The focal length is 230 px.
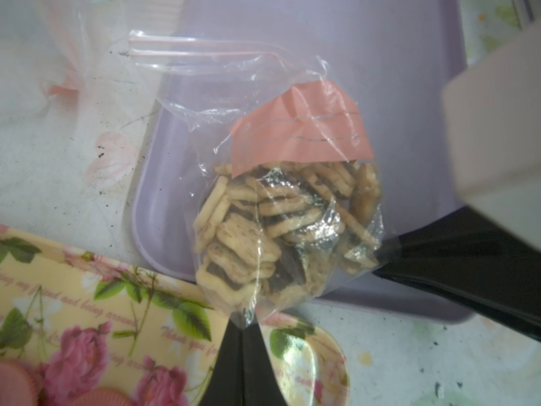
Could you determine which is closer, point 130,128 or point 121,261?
point 121,261

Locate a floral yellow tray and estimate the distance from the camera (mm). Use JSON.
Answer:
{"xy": [31, 282], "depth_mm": 115}

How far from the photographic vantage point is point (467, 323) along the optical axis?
16.6 centimetres

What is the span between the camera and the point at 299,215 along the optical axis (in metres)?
0.11

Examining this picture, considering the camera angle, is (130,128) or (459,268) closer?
(459,268)

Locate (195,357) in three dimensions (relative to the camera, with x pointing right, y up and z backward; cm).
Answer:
(-4.2, -8.1, -12.6)

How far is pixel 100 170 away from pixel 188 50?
107 millimetres

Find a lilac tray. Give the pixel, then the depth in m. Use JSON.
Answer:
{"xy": [384, 52], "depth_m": 0.200}

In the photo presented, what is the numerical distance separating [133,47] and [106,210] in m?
0.12

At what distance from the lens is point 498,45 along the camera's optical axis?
0.763 ft

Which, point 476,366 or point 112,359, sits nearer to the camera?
point 112,359

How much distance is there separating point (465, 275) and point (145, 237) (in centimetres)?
15.9

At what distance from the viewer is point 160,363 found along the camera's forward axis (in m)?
0.12

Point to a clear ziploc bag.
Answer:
(281, 147)

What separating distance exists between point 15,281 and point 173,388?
0.10 metres

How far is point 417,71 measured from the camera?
0.663ft

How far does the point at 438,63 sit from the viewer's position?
209mm

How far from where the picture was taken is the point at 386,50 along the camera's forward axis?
201 millimetres

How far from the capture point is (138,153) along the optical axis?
0.475ft

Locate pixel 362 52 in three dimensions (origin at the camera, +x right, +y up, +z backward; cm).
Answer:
(7.5, 11.7, -19.6)
